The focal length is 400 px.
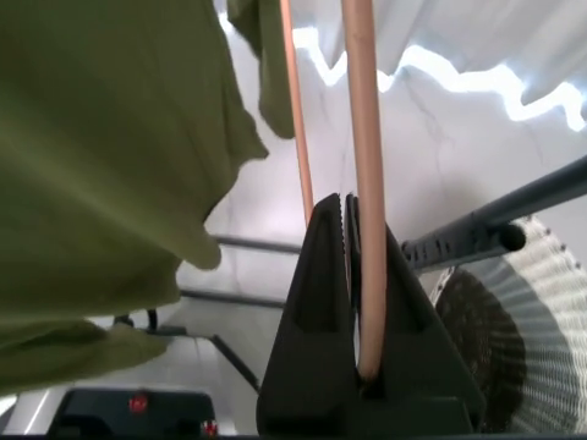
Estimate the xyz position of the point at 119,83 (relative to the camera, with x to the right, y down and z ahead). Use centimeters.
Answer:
(-11.4, -8.9, 26.1)

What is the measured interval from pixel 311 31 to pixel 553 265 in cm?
88.0

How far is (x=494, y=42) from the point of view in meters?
1.026

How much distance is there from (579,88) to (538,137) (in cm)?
18.3

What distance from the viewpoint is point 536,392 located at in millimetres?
784

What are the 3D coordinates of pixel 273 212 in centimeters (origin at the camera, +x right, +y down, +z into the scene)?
(-5.2, -2.1, 105.9)

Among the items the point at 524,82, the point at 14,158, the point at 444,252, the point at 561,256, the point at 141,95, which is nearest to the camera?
the point at 14,158

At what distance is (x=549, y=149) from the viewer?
118.1 centimetres

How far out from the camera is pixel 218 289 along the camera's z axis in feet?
3.323

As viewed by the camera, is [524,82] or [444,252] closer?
[444,252]

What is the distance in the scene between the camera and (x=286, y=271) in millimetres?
1025

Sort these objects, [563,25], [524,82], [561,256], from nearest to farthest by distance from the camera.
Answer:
1. [561,256]
2. [563,25]
3. [524,82]

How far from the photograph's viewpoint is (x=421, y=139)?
1152 mm

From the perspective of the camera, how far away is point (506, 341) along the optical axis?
884mm

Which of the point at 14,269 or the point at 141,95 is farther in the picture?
the point at 141,95

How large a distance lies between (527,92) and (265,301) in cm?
100.7

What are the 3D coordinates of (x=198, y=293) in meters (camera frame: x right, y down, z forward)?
(-0.238, 0.187, 1.003)

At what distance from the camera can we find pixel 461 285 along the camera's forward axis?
92.2 centimetres

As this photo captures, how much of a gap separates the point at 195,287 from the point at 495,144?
38.27 inches

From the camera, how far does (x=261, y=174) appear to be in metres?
1.078

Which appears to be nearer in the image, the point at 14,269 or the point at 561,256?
the point at 14,269

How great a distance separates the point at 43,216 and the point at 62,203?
1.3 centimetres

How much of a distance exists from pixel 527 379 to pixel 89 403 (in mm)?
872
